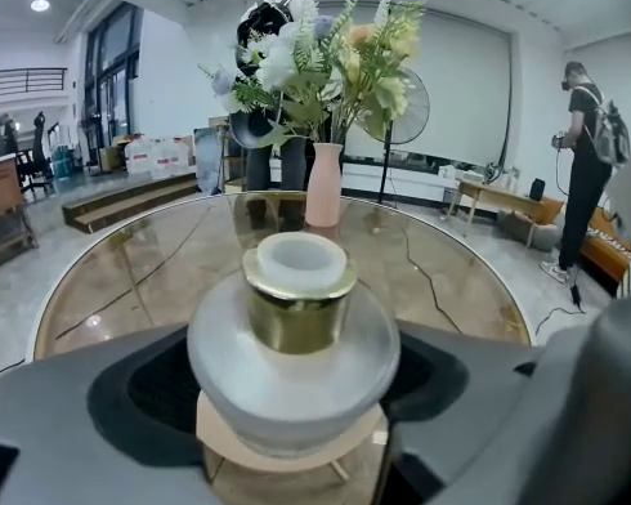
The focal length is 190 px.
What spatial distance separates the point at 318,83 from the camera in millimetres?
175

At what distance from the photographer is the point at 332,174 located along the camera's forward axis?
11.08 inches

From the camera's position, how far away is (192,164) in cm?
231.4

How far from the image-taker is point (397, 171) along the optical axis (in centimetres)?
216.3

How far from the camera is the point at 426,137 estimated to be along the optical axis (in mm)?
2048

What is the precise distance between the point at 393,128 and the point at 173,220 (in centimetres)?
191.1

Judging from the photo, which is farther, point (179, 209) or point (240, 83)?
point (179, 209)

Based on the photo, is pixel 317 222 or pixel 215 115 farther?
pixel 215 115

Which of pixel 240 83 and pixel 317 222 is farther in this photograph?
pixel 317 222

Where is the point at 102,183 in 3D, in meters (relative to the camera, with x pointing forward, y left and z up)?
(1.219, 2.214, 0.667)

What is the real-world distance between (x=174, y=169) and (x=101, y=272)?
2651 millimetres

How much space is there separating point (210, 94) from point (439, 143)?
10.224ft

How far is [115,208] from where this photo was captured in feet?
3.775

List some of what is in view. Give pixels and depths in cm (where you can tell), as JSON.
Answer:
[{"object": "jar", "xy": [291, 343]}, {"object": "standing fan", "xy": [414, 111], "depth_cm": 143.2}]

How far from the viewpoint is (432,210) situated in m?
2.182

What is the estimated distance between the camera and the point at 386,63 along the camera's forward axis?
0.154m

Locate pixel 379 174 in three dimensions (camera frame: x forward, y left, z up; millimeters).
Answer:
(2219, -790, 917)

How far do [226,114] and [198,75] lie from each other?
79.6 cm
